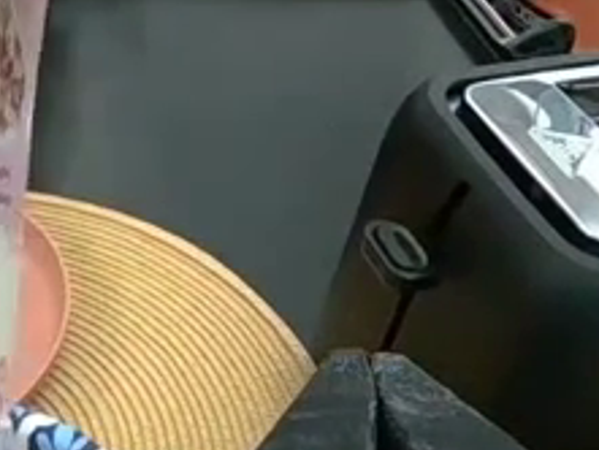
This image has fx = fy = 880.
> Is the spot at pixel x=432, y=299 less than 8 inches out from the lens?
no
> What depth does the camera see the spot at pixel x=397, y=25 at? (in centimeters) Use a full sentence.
From the lens, the spot at pixel x=397, y=25 is about 75.4 centimeters away.
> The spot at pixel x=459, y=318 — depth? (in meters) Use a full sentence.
The distance from the camera to the spot at pixel x=459, y=318 is 0.341 meters.
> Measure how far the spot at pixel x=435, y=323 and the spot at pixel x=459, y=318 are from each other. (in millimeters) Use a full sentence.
The vector from the spot at pixel x=435, y=323 to the spot at pixel x=459, y=318 has a length of 17 millimeters.
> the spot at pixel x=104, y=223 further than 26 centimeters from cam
yes
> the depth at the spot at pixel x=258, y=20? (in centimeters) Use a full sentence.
From where the picture was taken, the spot at pixel x=258, y=20 is about 71.9 centimeters away.
